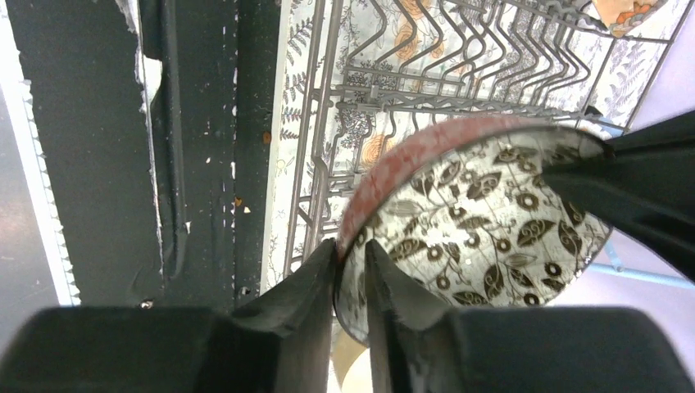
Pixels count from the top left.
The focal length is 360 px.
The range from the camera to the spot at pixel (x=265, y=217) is 32.7 cm.
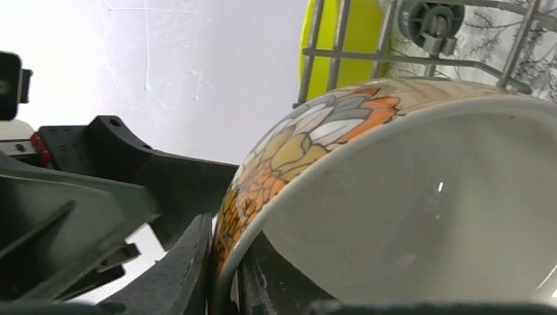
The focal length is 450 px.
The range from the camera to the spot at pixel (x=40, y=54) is 52.0 cm.
